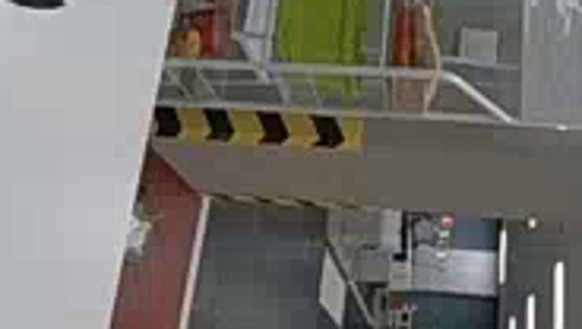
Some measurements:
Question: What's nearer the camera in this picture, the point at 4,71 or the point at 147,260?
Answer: point at 4,71

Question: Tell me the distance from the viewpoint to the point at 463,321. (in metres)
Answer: 9.45

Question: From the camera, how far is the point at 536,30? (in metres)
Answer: 1.78

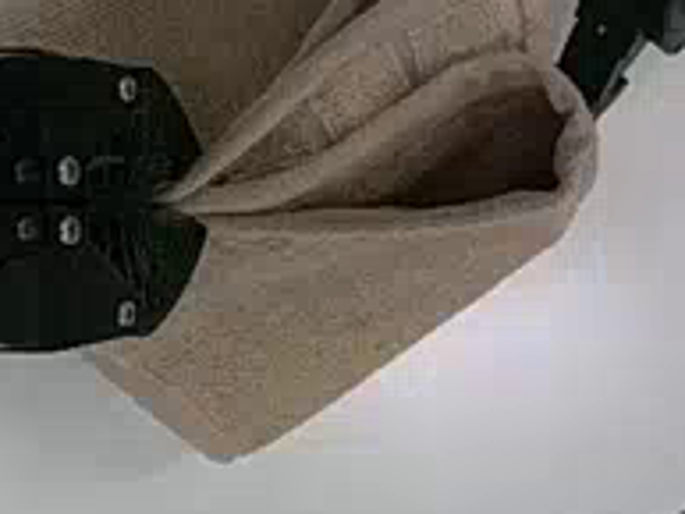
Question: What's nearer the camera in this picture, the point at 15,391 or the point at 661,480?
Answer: point at 15,391

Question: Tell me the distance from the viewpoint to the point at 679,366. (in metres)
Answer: 0.51

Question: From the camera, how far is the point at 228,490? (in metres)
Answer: 0.40

